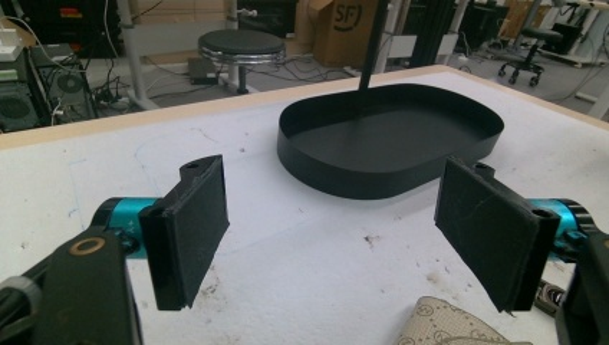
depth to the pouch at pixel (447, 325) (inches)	6.3
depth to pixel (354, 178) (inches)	10.1
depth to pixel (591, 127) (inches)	18.7
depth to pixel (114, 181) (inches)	10.2
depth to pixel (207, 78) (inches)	80.5
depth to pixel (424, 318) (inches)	6.5
